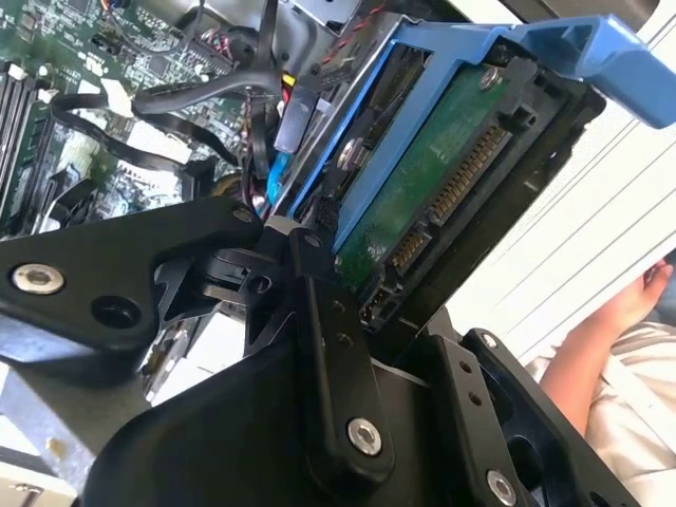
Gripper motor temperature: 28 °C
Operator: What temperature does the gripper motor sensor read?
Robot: 28 °C
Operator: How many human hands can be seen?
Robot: One human hand can be seen.
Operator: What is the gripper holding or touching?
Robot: It seems to be gripping a hard drive in a blue plastic bracket.
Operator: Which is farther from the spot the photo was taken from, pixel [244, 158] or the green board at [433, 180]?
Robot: Pixel [244, 158].
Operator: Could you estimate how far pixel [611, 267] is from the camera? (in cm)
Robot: 41.6 cm.
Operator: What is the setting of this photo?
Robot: Inside an opened computer case
